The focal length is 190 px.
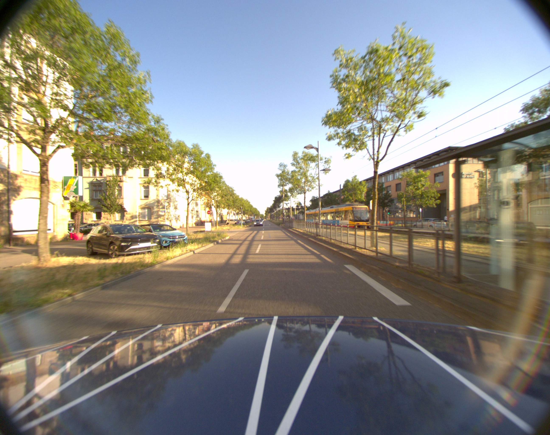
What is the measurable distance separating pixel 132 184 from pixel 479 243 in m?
41.6

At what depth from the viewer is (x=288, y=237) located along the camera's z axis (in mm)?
15865

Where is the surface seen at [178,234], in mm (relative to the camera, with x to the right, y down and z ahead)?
(-6086, 946, 12048)

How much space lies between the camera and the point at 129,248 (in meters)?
8.51

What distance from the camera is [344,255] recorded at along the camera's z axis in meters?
7.45

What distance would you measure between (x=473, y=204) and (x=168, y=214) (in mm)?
55139

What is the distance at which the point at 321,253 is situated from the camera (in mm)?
8594

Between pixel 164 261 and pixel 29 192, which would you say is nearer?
pixel 164 261

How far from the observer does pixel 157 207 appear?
32.3 m

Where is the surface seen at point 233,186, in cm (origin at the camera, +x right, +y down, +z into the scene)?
(-958, -744, 4389)

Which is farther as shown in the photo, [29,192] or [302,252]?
[29,192]

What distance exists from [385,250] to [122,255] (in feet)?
36.9

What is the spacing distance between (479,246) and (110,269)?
1696 cm

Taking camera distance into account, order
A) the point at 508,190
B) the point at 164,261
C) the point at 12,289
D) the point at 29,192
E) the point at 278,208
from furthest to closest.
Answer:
1. the point at 278,208
2. the point at 29,192
3. the point at 164,261
4. the point at 12,289
5. the point at 508,190

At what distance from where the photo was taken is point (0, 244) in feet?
39.2

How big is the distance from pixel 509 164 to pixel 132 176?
40.0 metres

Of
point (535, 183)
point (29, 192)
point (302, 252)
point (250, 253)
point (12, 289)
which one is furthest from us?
point (29, 192)

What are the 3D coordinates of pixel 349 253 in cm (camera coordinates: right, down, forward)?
(289, 135, 765)

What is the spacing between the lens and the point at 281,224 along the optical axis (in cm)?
3888

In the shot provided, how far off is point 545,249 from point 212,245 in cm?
1644

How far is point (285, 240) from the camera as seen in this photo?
541 inches

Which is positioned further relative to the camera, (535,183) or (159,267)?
(159,267)

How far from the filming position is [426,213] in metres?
42.1
